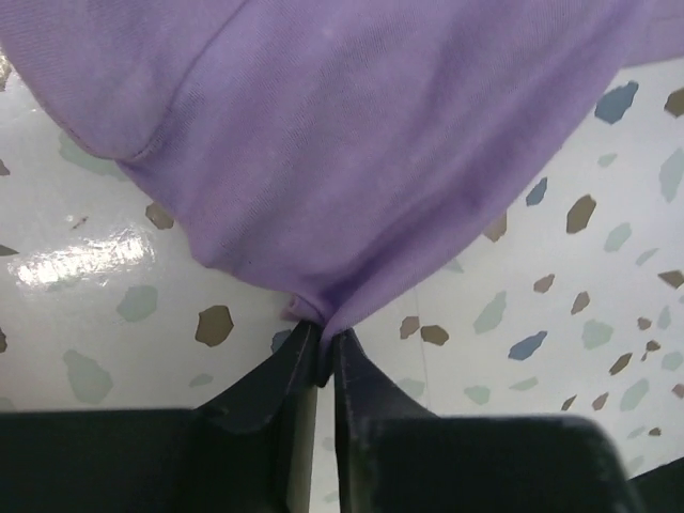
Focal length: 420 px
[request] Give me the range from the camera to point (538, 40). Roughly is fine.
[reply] 12 cm.
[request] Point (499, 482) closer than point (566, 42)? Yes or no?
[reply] Yes.
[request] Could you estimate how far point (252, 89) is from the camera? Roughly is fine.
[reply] 11 cm.
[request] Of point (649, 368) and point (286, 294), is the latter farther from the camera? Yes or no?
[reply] No.
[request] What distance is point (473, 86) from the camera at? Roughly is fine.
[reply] 13 cm.
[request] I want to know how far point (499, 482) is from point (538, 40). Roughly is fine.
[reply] 13 cm.
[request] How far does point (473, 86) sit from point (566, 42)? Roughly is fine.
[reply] 3 cm.
